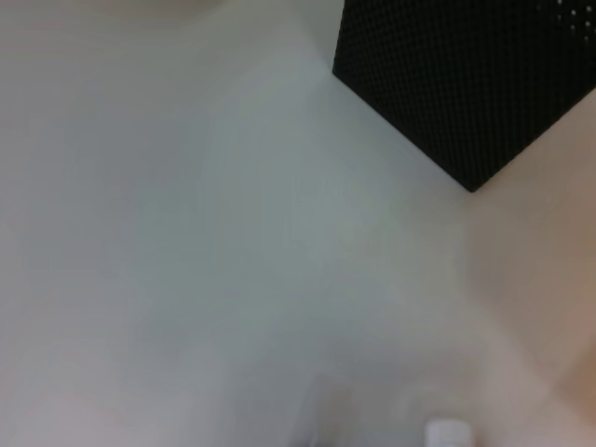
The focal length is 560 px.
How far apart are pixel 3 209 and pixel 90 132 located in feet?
0.13

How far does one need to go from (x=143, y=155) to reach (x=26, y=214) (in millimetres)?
45

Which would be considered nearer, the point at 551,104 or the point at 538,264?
the point at 551,104

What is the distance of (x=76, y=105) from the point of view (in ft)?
0.69

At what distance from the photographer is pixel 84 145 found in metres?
0.21

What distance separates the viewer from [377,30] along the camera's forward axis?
0.17 metres

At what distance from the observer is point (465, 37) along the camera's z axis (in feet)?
0.48

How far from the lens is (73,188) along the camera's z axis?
20.2 centimetres

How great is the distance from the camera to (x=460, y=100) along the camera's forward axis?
6.69 inches

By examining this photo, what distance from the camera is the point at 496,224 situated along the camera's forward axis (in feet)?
0.68

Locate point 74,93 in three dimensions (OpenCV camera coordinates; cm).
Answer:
(-8.5, -4.9, 21.0)

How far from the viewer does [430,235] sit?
0.669ft

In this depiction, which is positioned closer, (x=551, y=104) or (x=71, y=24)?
(x=551, y=104)

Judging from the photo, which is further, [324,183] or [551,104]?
[324,183]

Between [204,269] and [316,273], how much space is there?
0.129 feet

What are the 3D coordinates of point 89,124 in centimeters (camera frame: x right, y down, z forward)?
(-7.8, -3.7, 20.8)

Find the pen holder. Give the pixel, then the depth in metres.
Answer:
[466, 84], 0.162 metres

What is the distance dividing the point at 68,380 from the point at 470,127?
0.15 metres
